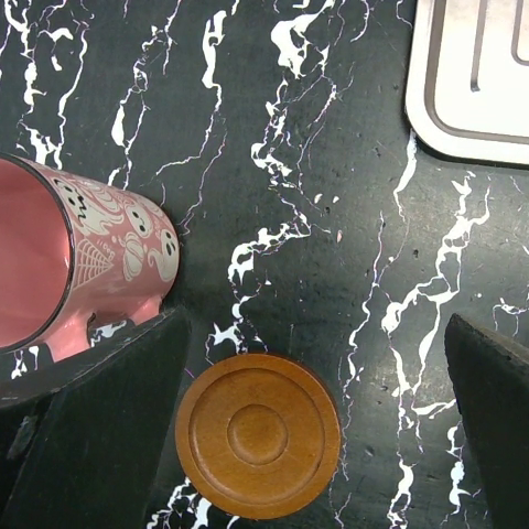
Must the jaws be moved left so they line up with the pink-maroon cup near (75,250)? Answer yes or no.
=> yes
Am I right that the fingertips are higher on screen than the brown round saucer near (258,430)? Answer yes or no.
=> yes
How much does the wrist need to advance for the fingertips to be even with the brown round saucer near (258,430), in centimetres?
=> around 1.9 centimetres
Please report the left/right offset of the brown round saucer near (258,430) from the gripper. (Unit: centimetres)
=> 3.9 centimetres left
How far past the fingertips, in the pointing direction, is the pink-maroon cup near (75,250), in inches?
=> around 1.4 inches
